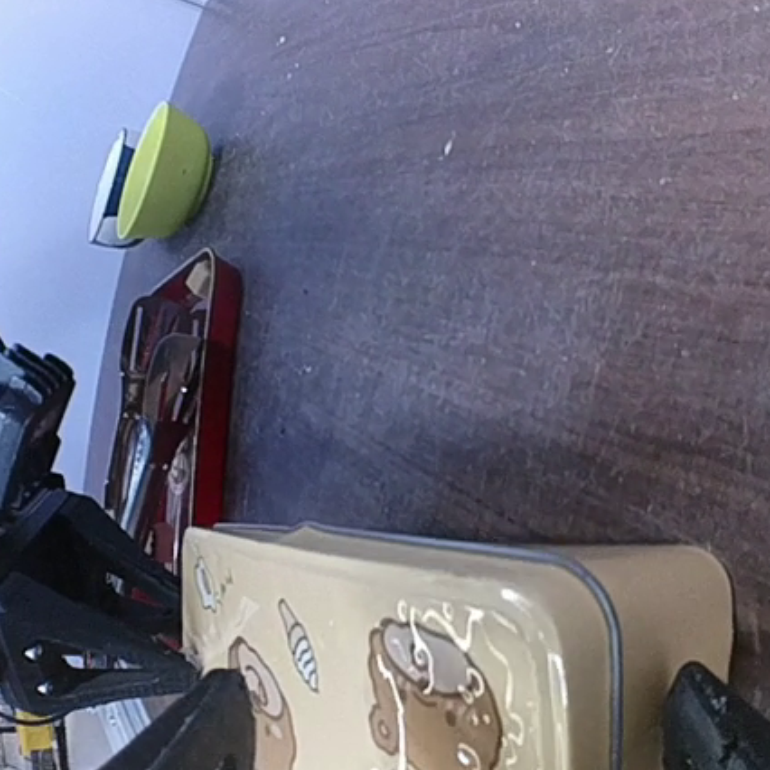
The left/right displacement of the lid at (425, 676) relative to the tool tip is 0.2 in left.
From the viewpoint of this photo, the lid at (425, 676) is 4.0 in away.
